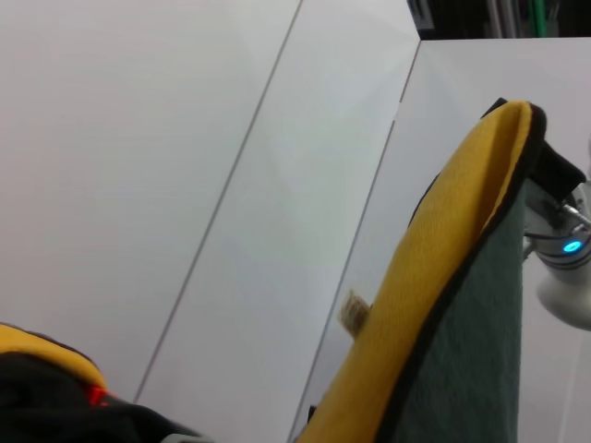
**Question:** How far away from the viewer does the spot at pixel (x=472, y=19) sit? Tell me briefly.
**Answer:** Estimated at 3114 mm.

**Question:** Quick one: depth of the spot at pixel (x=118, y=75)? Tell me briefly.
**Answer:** Looks like 568 mm.

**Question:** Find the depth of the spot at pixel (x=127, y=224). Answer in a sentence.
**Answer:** It's roughly 600 mm from the lens.

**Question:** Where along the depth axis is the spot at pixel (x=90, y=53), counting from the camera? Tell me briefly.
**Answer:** Depth: 540 mm.

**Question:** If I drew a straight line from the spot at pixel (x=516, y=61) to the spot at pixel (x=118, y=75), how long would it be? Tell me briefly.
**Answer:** Just about 844 mm.

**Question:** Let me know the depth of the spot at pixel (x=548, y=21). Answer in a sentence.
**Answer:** That's 3095 mm.

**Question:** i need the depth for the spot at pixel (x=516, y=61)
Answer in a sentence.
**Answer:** The spot at pixel (x=516, y=61) sits about 1118 mm away.

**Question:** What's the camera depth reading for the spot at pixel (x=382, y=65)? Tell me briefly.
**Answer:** About 1087 mm.

